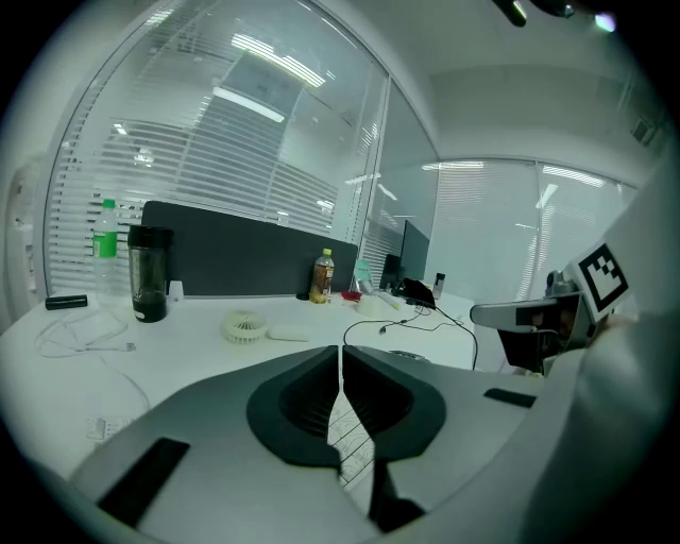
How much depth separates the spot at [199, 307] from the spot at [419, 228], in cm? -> 109.4
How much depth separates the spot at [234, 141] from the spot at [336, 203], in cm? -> 34.3
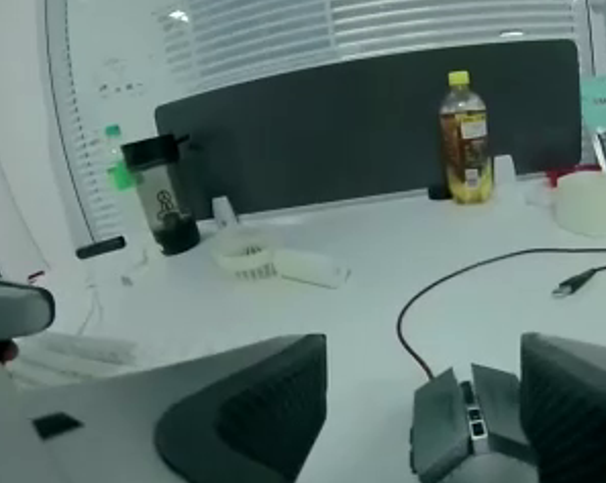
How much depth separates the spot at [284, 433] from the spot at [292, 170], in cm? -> 48.6
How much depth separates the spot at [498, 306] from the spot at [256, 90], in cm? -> 29.8
